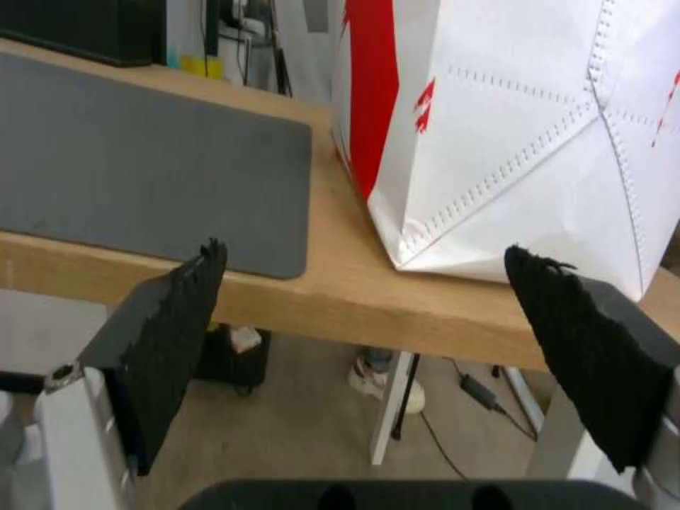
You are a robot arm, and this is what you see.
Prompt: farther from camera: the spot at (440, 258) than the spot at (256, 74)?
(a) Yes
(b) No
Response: b

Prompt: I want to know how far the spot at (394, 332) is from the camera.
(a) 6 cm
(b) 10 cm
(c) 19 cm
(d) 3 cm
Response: c

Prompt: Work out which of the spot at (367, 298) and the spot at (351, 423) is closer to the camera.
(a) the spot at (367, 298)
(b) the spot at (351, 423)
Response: a

